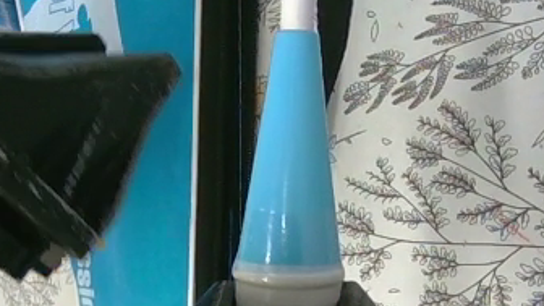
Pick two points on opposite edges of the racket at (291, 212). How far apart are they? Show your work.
Real size ≈ 1.8 cm
Edges: (244, 211), (333, 213)
Apparent size = sqrt((333 - 244)^2 + (213 - 211)^2) = 89 px
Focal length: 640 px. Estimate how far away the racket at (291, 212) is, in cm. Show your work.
Distance from the camera = focal length * real size / apparent size = 640 * 1.8 / 89 = 12.9 cm
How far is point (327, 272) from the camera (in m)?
0.125
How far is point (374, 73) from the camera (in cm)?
25.1
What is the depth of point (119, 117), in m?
0.227
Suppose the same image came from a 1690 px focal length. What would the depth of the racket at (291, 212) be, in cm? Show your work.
Distance from the camera = focal length * real size / apparent size = 1690 * 1.8 / 89 = 34.2 cm
